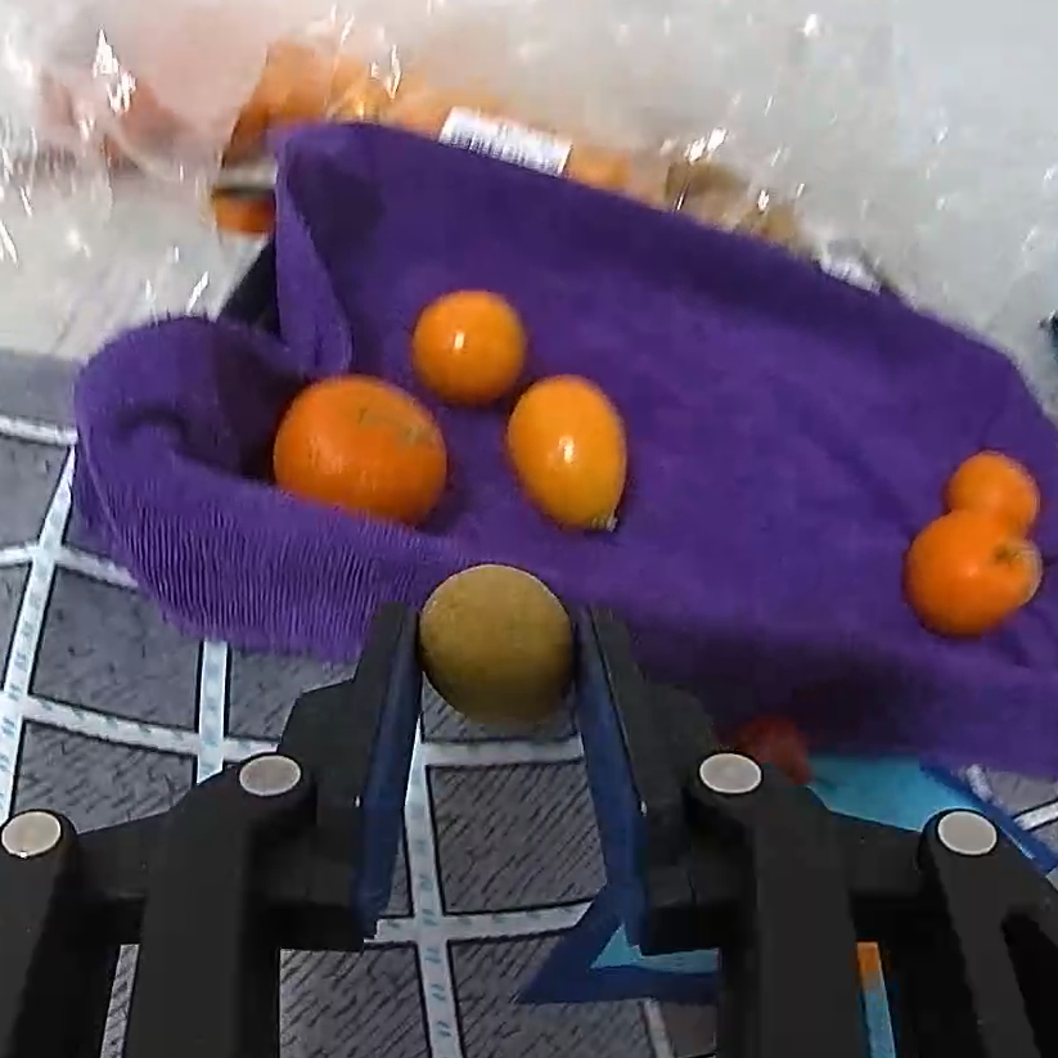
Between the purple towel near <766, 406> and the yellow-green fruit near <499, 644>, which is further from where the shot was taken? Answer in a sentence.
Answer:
Between the yellow-green fruit near <499, 644> and the purple towel near <766, 406>, the one lying at greater depth is the purple towel.
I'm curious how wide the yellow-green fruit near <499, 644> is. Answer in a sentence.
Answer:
The real-world width of the yellow-green fruit near <499, 644> is close to 22mm.
